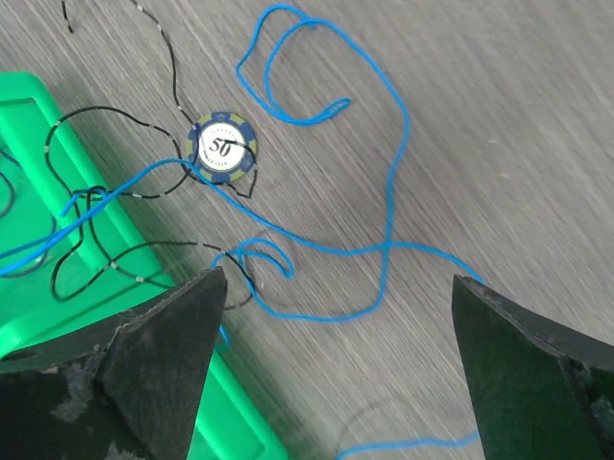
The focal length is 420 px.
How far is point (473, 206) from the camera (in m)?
0.244
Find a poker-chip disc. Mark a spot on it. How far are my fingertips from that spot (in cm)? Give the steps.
Where the fingertips would meet: pixel (335, 281), depth ≈ 14.9 cm
Poker-chip disc: pixel (220, 136), depth ≈ 23.7 cm
Ahead = object depth - fingertip depth = 23.7 - 14.9 = 8.8 cm
Right of the fingertips ≈ -6.7 cm
Down from the fingertips ≈ -7.2 cm
Straight-line distance = sqrt(ahead^2 + right^2 + down^2) = sqrt(8.8^2 + (-6.7)^2 + (-7.2)^2) = 13.2 cm
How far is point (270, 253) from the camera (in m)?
0.245
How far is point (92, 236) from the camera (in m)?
0.198
